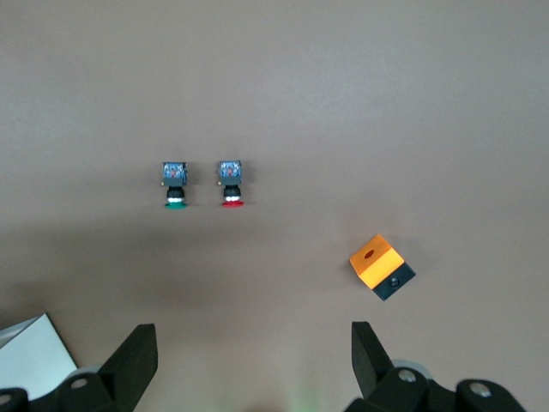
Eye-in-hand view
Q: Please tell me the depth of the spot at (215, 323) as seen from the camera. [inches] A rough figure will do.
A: The spot at (215, 323) appears at a camera distance of 25 inches.
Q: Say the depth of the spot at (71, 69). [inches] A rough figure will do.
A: The spot at (71, 69) has a depth from the camera of 21 inches.
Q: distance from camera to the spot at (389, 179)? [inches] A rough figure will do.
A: The spot at (389, 179) is at a depth of 23 inches.
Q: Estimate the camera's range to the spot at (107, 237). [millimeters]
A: The camera sees the spot at (107, 237) at a depth of 603 millimeters.
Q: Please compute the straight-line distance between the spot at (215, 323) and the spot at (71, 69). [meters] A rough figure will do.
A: The spot at (215, 323) and the spot at (71, 69) are 0.51 meters apart.
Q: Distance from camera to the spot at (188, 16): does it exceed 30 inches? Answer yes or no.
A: no
